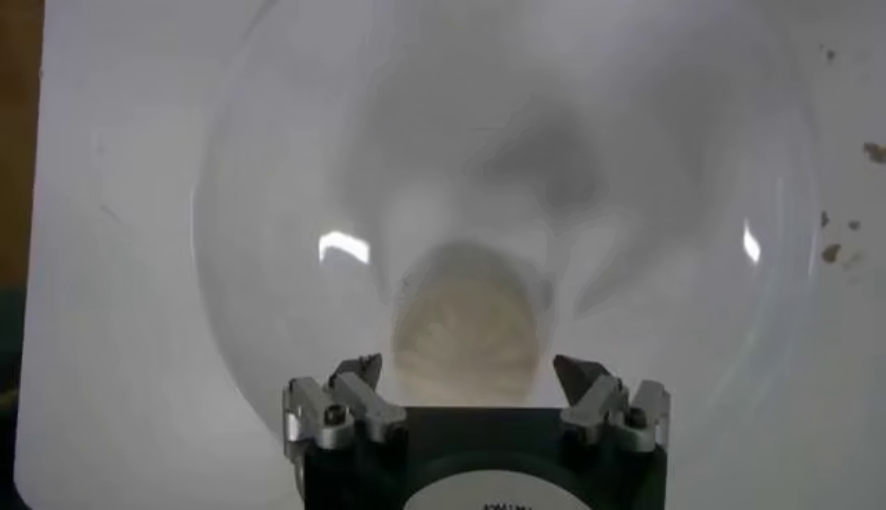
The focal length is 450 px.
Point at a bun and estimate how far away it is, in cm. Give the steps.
Location: (468, 333)
Opposite edges: (395, 331), (536, 331)
Apparent size = 536 - 395 = 141 px
Actual size ≈ 8.0 cm
Distance = focal length · actual size / apparent size = 450 · 8.0 / 141 = 25.5 cm
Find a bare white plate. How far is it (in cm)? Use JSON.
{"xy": [665, 180], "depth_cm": 23.9}
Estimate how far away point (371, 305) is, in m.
0.259
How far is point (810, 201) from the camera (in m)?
0.245
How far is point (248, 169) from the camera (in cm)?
22.9
